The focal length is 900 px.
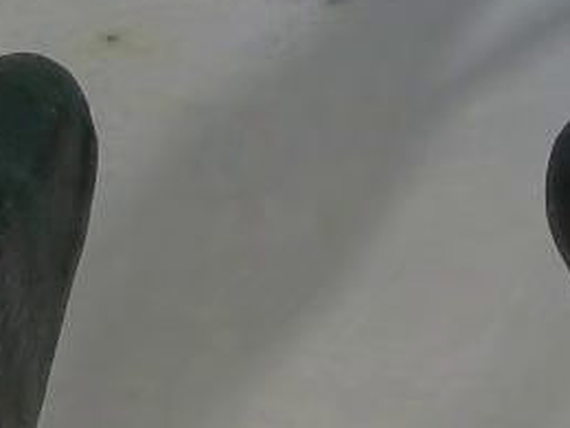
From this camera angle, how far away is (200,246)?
41.4 centimetres

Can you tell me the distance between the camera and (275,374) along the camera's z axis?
1.692ft

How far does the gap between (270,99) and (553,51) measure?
117mm

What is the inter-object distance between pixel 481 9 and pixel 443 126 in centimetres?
6.2

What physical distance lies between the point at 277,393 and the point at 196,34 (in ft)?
0.891

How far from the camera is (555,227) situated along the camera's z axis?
10.8cm

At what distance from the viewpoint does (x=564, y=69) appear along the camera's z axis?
0.368 meters

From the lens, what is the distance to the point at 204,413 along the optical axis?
0.536m

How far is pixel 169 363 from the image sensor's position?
0.486 meters

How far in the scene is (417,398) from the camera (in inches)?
22.32

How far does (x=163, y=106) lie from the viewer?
34.4 cm

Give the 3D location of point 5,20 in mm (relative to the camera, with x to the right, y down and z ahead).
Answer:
(-96, -66, 301)

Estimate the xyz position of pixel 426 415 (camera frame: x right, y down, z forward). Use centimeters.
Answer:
(9.0, 12.6, 59.0)

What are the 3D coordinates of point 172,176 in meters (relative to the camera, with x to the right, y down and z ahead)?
(-0.047, -0.016, 0.376)

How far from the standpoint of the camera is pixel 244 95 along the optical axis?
34.8 centimetres

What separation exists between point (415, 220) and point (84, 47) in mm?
186

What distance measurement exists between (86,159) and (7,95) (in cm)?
1.3
